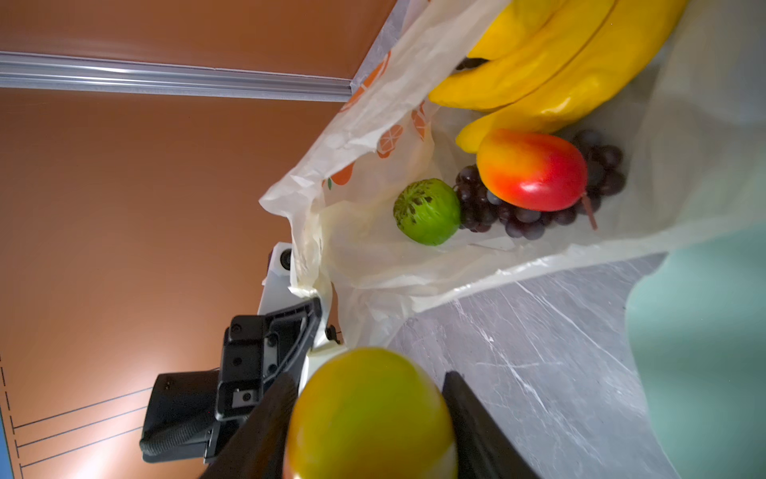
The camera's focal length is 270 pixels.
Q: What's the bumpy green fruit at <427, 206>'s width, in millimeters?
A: around 69 millimeters
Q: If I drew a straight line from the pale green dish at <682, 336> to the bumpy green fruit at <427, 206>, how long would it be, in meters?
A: around 0.187 meters
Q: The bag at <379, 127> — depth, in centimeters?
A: around 13.9 centimeters
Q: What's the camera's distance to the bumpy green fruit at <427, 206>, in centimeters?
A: around 27.0 centimeters
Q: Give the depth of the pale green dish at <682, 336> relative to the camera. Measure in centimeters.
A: around 15.0 centimeters
